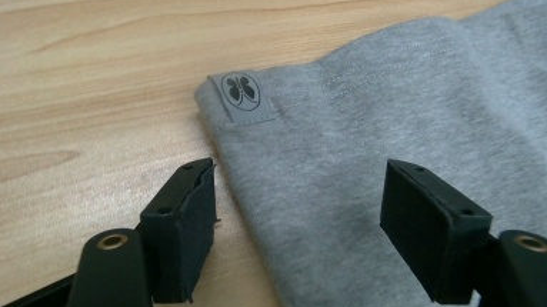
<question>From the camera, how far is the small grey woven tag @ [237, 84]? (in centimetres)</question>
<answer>approximately 11.8 centimetres</answer>
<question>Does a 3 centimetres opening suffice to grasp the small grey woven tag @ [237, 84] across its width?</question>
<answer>yes</answer>
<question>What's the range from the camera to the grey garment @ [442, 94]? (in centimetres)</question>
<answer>approximately 14.2 centimetres</answer>
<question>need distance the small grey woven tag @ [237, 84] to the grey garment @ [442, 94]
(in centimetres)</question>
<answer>approximately 9.5 centimetres</answer>
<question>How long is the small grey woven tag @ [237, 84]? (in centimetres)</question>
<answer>approximately 2.2 centimetres</answer>
